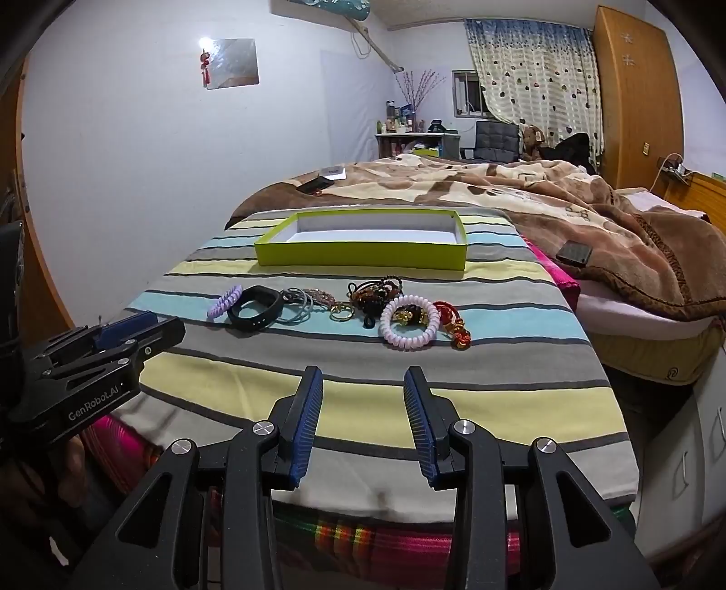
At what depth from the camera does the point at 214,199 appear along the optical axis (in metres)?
1.466

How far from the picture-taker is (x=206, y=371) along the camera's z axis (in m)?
0.205

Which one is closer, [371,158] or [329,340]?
[329,340]

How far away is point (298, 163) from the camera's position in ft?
6.183

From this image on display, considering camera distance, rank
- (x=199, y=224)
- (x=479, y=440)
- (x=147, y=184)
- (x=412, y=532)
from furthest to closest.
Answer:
1. (x=199, y=224)
2. (x=147, y=184)
3. (x=412, y=532)
4. (x=479, y=440)

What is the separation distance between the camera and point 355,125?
2197 millimetres

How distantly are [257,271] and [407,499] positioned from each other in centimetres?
33.0

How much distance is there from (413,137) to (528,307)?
2.766 metres

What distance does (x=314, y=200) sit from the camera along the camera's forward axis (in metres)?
0.908

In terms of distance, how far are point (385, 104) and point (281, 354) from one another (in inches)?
120.58

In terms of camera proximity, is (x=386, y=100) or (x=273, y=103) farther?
(x=386, y=100)

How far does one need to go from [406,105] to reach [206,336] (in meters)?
3.156

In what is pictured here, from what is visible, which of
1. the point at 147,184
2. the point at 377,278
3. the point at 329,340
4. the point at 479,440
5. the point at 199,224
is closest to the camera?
the point at 479,440

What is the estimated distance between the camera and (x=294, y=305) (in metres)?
0.286

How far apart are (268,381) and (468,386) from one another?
0.143 metres

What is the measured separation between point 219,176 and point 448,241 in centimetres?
161.5

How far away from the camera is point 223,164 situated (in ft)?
4.691

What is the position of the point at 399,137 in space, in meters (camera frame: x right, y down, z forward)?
(0.388, -1.711, 2.471)

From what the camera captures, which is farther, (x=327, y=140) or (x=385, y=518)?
(x=327, y=140)

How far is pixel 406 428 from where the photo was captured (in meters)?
0.157

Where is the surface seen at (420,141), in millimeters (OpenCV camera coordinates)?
(589, -1608, 2379)

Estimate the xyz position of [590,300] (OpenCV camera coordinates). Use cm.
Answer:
(46.7, -0.8, 42.8)

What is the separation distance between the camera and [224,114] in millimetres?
1280
